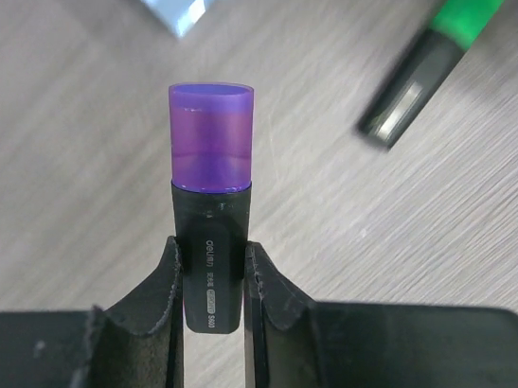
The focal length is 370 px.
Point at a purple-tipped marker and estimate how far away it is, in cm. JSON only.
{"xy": [210, 114], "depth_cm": 10.8}
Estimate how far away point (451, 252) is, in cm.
25.5
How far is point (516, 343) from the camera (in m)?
0.033
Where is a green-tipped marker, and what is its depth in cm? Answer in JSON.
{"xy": [433, 55], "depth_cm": 21.3}
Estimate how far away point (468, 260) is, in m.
0.257
